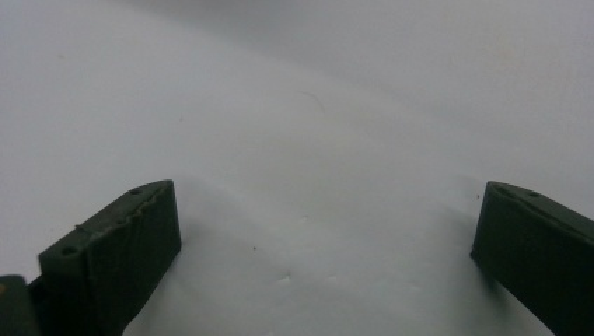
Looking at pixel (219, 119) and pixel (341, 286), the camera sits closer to pixel (341, 286).
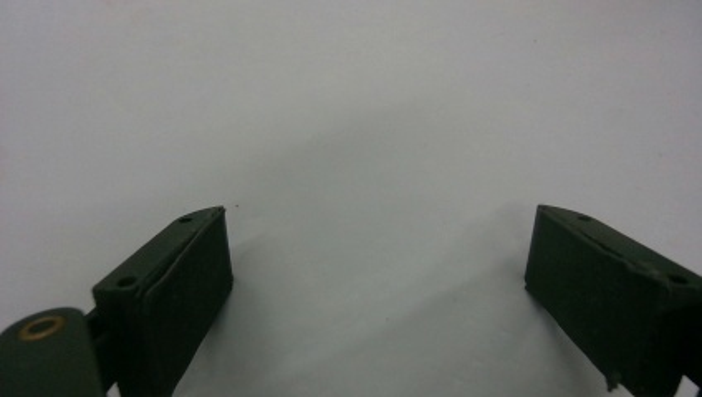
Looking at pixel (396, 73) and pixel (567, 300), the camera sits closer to pixel (567, 300).
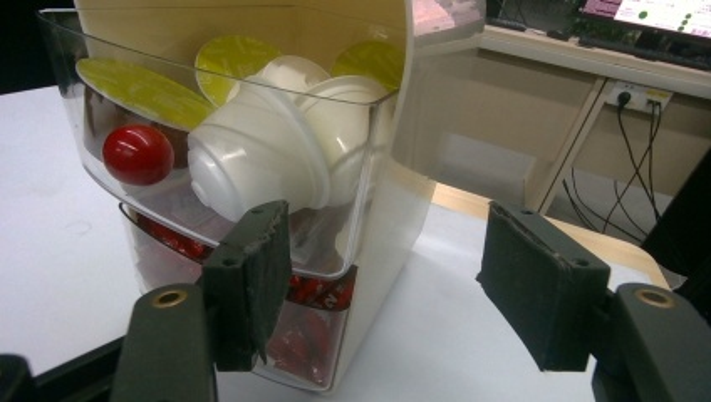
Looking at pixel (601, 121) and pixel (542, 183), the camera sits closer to pixel (601, 121).
